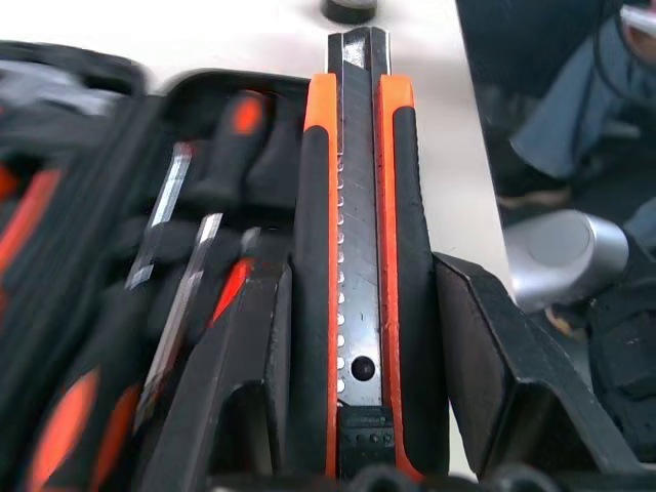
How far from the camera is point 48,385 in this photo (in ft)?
0.45

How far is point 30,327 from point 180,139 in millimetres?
117

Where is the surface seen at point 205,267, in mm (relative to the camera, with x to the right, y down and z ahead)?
(-50, 8, 170)

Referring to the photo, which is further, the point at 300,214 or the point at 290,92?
the point at 290,92

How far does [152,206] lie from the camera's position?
0.19 metres

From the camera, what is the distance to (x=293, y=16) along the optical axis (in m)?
0.34

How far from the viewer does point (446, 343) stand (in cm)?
8.0

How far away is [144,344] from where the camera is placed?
152mm

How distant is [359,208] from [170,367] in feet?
0.33

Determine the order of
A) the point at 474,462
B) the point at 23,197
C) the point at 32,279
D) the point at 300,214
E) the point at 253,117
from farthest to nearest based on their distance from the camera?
the point at 253,117, the point at 23,197, the point at 32,279, the point at 300,214, the point at 474,462

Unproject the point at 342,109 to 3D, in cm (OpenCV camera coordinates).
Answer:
(0.5, -3.9, 11.4)

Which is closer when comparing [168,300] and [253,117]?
[168,300]

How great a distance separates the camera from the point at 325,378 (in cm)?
7.6

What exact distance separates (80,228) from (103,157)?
42 mm

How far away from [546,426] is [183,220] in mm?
163

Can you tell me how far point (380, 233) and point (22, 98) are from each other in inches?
8.71

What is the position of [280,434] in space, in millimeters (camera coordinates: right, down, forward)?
(-7, 29, 63)

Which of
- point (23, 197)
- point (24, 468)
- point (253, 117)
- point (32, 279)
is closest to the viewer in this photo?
point (24, 468)

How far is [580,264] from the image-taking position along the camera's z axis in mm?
364

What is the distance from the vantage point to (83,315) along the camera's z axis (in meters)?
0.15

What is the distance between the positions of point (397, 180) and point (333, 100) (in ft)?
0.10

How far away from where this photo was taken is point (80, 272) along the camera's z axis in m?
0.16

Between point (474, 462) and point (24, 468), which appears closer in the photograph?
point (474, 462)
